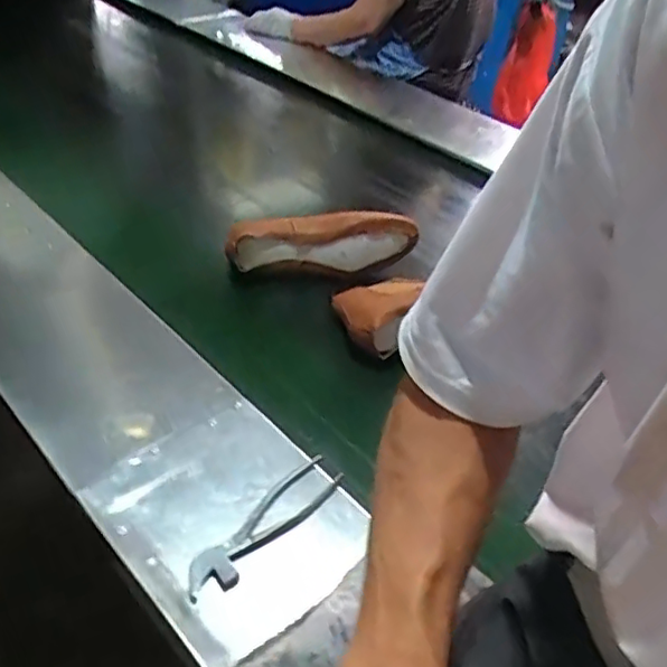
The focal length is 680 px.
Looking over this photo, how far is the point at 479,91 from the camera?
8.269ft

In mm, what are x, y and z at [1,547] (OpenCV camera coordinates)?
(-663, 428, 1361)

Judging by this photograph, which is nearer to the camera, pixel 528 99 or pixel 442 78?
pixel 442 78

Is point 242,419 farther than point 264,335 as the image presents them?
No

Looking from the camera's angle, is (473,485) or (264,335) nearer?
(473,485)

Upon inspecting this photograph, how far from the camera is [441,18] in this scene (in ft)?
5.841

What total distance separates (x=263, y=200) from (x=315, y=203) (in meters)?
0.383

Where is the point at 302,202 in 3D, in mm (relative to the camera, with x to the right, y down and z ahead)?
(-127, -544, 2815)

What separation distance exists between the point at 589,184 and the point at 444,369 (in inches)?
6.27

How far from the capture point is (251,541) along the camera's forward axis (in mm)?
673

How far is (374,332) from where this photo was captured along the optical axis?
89.9 centimetres

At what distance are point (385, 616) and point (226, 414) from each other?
18.42 inches

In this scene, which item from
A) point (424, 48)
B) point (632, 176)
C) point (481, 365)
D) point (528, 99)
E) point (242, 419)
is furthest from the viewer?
point (528, 99)

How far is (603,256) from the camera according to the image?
0.307 metres

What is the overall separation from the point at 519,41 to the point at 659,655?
2.642 metres

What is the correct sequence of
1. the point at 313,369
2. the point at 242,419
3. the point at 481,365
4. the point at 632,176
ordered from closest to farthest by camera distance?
the point at 632,176, the point at 481,365, the point at 242,419, the point at 313,369

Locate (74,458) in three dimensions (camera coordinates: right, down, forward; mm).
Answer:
(-277, 133, 728)

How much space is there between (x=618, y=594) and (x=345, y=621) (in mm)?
289

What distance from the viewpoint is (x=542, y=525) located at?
0.432 meters

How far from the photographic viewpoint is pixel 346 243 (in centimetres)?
104.8

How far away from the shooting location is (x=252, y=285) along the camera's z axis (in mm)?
1021

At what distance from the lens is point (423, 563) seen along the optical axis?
389 millimetres

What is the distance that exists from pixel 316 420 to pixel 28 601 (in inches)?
36.62
